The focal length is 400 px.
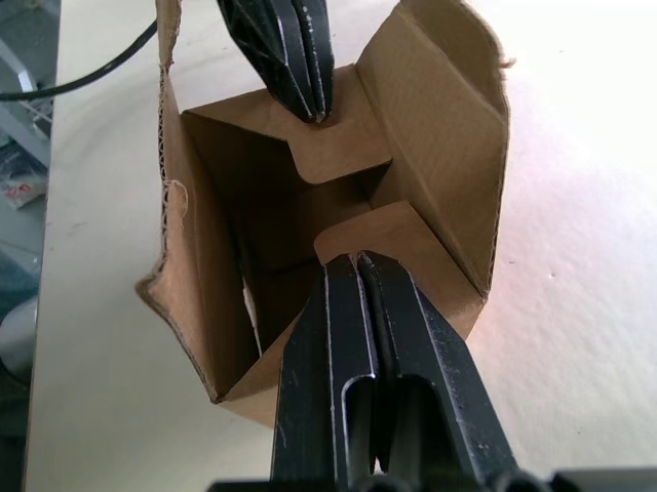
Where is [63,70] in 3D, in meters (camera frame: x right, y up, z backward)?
(-0.173, 0.115, -0.251)

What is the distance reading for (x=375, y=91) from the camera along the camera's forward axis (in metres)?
0.136

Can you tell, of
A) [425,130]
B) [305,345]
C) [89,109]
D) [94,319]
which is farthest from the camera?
[89,109]

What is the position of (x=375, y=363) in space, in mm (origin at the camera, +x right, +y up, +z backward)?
(6, -17, -61)

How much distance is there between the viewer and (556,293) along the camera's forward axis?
0.137 m

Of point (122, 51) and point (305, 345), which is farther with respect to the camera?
point (122, 51)

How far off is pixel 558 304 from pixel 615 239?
3.6 cm

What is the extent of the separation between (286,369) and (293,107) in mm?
101

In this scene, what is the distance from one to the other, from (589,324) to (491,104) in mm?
88

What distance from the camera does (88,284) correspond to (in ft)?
0.549

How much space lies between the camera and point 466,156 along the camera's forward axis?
96mm

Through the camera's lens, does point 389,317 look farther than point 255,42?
No

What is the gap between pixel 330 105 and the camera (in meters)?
0.139

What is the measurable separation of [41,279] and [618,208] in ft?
0.780

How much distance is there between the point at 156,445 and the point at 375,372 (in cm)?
10.1

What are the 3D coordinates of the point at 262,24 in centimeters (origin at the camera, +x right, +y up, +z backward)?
(-2.2, 6.8, -12.0)

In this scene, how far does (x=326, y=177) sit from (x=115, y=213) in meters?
0.111

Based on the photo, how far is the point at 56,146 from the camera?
0.219 m

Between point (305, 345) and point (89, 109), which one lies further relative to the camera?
point (89, 109)

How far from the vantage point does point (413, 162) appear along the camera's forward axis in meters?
0.121

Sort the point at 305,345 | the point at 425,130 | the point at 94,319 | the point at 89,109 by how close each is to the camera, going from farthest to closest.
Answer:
the point at 89,109 > the point at 94,319 > the point at 425,130 > the point at 305,345

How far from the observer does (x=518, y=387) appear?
0.122 m

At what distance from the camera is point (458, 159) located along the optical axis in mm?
100
